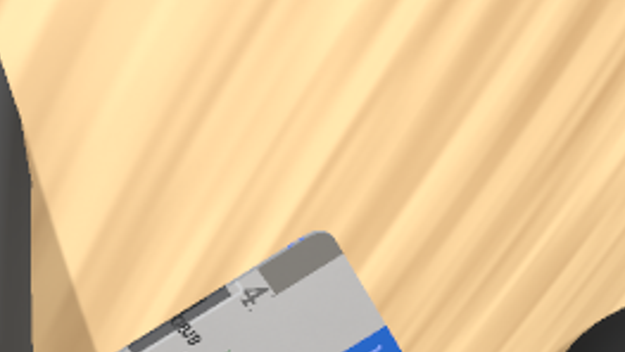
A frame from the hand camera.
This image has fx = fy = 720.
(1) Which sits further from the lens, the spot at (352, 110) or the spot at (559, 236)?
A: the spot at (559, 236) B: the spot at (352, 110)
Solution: A
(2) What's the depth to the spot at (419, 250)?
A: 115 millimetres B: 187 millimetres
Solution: A
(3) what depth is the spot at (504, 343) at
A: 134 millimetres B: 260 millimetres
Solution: A
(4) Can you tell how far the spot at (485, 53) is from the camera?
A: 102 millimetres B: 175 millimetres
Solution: A
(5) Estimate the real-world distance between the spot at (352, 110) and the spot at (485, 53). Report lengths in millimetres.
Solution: 22 millimetres
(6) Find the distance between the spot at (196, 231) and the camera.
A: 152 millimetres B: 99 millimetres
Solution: B
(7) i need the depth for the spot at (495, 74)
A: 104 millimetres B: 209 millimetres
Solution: A
